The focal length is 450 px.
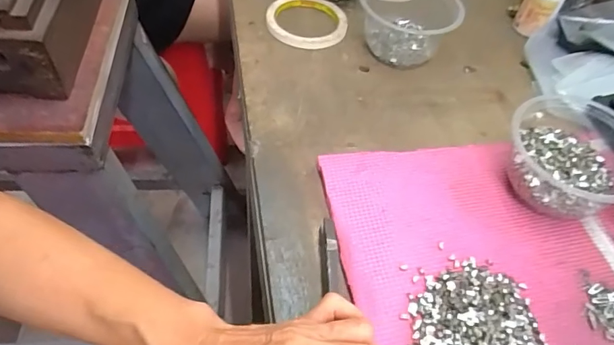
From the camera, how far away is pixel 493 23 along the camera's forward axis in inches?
23.89

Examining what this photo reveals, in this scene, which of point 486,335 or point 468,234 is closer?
point 486,335

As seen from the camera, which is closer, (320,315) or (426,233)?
(320,315)

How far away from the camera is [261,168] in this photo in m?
0.421

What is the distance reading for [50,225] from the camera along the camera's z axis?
1.108ft

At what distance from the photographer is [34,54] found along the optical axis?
44.7 cm

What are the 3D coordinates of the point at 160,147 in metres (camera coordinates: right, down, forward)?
(-0.306, -0.051, 0.959)

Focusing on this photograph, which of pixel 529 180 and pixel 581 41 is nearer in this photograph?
pixel 529 180

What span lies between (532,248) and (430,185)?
99mm

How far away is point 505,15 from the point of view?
2.002ft

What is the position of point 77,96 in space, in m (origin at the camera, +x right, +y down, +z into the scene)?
(-0.253, -0.084, 0.509)

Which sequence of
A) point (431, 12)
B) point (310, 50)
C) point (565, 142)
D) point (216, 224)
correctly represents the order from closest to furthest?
1. point (565, 142)
2. point (310, 50)
3. point (431, 12)
4. point (216, 224)

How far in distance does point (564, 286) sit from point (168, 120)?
0.703 meters

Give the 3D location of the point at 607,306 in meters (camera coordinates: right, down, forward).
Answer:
(0.233, 0.104, 0.344)

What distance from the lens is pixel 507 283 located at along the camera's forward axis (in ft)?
1.129

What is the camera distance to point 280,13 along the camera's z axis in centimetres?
57.5

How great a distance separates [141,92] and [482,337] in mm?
671

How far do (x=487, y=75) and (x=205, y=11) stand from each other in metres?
0.602

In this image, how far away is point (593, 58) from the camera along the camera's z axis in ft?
1.814

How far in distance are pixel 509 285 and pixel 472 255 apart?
36 millimetres

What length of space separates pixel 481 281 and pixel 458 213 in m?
0.070

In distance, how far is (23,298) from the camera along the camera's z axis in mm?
306

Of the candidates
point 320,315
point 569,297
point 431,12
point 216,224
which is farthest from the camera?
point 216,224
